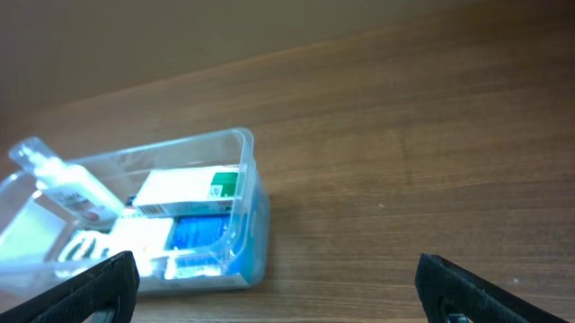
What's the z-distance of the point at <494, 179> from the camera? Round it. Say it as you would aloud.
Twenty-nine centimetres.

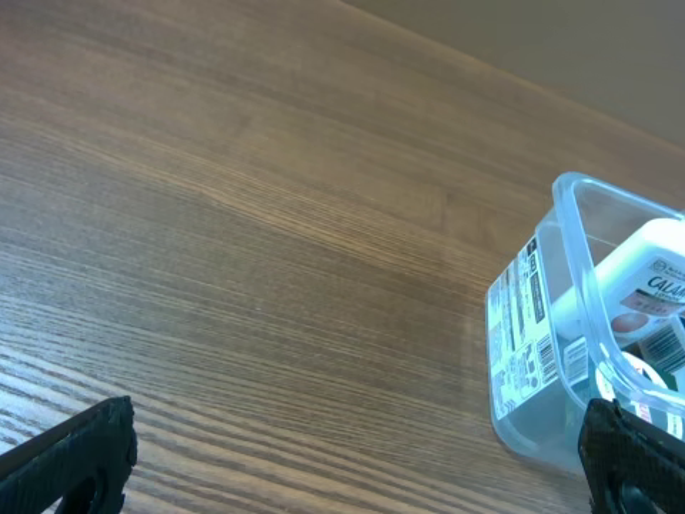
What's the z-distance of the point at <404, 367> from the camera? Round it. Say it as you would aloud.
Twenty-five centimetres.

